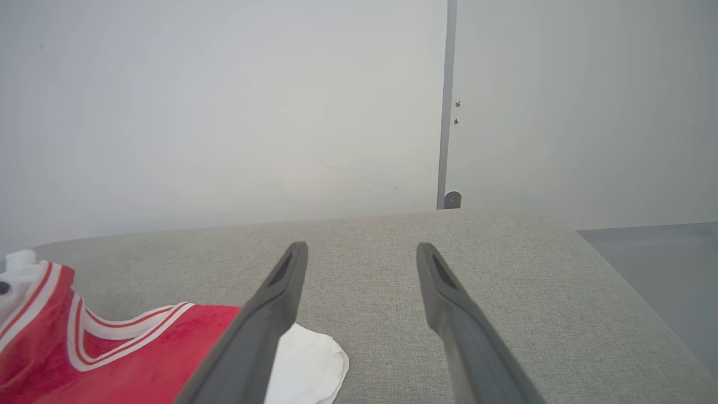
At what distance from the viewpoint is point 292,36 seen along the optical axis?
1.665 ft

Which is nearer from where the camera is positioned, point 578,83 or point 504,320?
point 504,320

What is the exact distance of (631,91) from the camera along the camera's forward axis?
1.964ft

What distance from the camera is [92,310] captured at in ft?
1.132

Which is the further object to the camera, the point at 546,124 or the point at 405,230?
the point at 546,124

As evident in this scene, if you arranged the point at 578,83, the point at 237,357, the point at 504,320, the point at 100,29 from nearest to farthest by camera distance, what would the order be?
the point at 237,357 → the point at 504,320 → the point at 100,29 → the point at 578,83

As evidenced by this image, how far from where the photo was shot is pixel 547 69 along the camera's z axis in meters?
0.579

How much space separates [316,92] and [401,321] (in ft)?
1.485

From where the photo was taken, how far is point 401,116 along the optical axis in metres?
0.582

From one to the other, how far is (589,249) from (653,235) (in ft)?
2.698

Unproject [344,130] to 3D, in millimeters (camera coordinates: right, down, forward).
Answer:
(-31, -151, 595)

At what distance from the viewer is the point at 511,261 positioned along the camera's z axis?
0.362 m

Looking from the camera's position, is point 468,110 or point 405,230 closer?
point 405,230

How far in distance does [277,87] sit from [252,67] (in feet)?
0.190

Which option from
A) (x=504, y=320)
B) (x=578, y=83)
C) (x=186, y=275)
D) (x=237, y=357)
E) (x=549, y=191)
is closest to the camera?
(x=237, y=357)

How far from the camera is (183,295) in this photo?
0.351 m

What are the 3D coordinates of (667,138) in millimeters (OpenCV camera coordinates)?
(761, -155, 653)

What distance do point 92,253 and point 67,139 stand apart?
0.317 meters

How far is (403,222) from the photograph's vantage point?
0.457 meters

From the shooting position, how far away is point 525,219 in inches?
17.65

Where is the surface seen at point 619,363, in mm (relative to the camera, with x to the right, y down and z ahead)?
(238, 149, 244)

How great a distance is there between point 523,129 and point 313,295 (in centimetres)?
61.1

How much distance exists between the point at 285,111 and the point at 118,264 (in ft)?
1.284
